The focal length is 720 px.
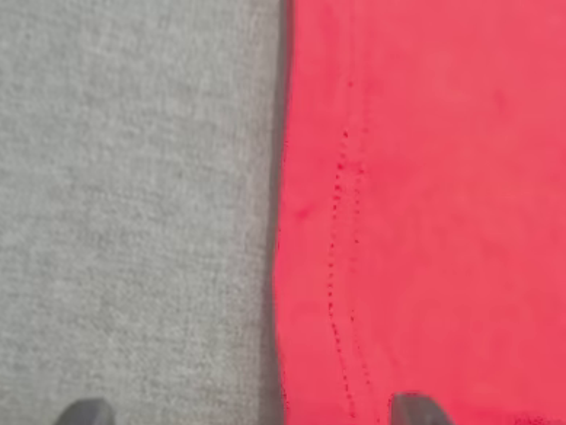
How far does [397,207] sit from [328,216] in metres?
0.02

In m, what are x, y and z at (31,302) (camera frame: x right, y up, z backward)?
(-0.045, -0.016, -0.127)

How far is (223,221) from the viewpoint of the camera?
0.14 meters

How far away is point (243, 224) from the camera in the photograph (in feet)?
0.48

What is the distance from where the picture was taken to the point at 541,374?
14.7 cm

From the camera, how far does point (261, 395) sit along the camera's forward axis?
0.13m

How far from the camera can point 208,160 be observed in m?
0.15

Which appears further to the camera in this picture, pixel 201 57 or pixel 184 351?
pixel 201 57

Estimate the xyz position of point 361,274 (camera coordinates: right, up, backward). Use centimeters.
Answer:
(1.5, -1.3, -14.4)

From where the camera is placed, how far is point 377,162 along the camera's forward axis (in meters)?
0.16

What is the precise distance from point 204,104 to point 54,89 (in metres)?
0.03

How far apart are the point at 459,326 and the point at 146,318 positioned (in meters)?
0.06

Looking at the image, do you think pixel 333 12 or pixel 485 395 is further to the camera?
pixel 333 12

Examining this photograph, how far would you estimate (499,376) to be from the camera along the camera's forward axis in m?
0.14

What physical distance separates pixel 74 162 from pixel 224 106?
0.03 m

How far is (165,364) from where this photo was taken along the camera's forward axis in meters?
0.13

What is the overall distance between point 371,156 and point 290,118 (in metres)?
0.02

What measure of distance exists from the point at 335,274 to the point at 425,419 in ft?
0.17

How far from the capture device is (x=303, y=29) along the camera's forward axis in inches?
6.45

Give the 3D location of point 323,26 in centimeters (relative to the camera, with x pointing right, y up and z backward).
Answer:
(0.9, 4.0, -16.6)
